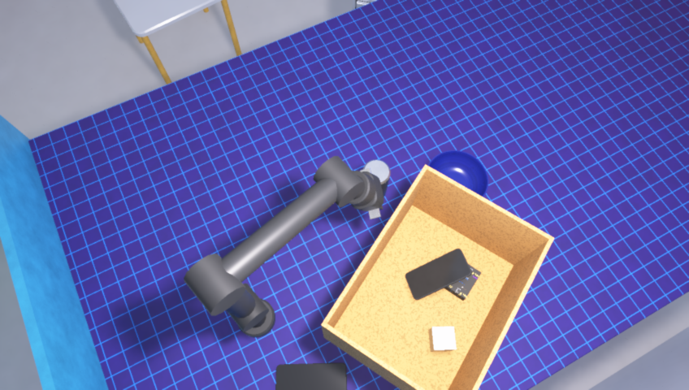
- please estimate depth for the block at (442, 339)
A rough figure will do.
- 1085 mm
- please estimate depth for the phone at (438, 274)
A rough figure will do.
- 1144 mm
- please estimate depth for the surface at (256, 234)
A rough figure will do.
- 802 mm
